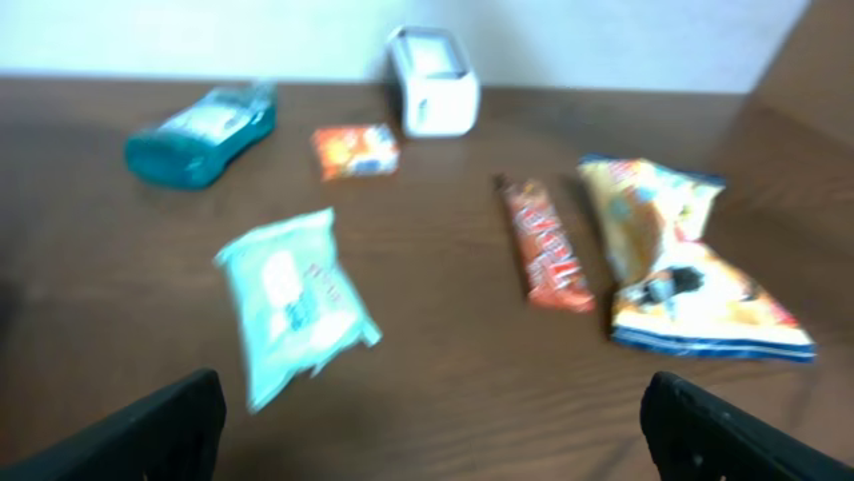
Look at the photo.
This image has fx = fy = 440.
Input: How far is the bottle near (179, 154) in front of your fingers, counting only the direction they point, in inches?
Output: 11.1 inches
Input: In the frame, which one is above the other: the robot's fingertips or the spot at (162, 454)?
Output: The robot's fingertips
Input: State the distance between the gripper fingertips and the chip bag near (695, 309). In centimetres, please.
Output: 29.5 centimetres
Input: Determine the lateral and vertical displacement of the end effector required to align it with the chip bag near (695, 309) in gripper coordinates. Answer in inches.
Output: 7.7 inches to the right, 4.4 inches down
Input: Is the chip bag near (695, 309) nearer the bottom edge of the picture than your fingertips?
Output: No
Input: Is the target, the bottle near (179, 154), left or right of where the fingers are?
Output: Left
